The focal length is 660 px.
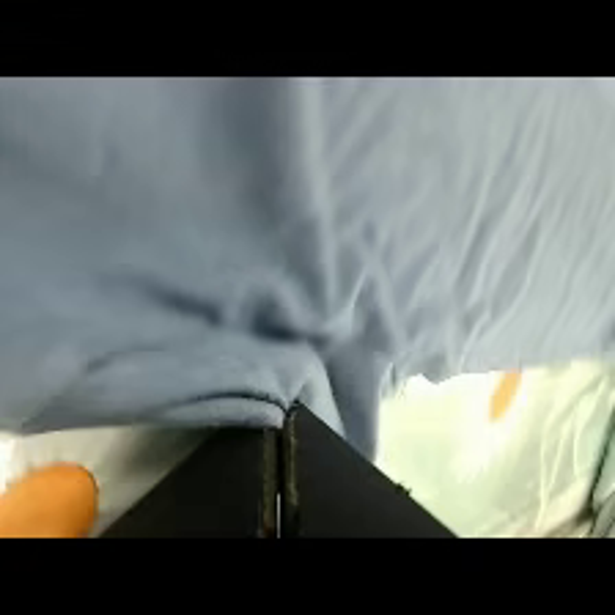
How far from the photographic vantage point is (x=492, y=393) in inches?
16.13

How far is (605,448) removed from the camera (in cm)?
67.4

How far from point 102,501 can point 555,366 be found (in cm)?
36.5

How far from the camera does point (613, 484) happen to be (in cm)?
69.6

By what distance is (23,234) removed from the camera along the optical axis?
0.163 metres

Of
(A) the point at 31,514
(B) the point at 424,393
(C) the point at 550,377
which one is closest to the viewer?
(A) the point at 31,514

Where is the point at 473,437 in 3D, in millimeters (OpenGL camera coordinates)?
(117, -75, -413)

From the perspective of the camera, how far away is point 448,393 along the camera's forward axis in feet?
1.191

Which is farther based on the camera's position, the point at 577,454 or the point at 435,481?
the point at 577,454

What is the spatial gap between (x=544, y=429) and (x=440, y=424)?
18.5 cm

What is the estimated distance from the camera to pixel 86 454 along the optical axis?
196mm

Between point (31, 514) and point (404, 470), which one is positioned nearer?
point (31, 514)

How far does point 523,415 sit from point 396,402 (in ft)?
0.594

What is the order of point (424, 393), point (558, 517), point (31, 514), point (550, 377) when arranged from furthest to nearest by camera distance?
point (558, 517) → point (550, 377) → point (424, 393) → point (31, 514)

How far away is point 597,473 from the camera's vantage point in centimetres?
68.7

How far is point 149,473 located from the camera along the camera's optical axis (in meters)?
0.217

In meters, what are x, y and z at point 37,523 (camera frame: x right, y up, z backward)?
(-0.073, -0.060, -0.193)

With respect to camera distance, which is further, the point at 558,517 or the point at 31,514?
the point at 558,517

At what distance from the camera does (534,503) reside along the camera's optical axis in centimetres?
56.4

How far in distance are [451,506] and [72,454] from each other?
302mm

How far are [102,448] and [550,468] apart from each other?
0.465 metres

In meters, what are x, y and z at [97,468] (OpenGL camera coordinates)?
(-0.058, -0.046, -0.201)

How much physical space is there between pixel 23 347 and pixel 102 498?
0.064m
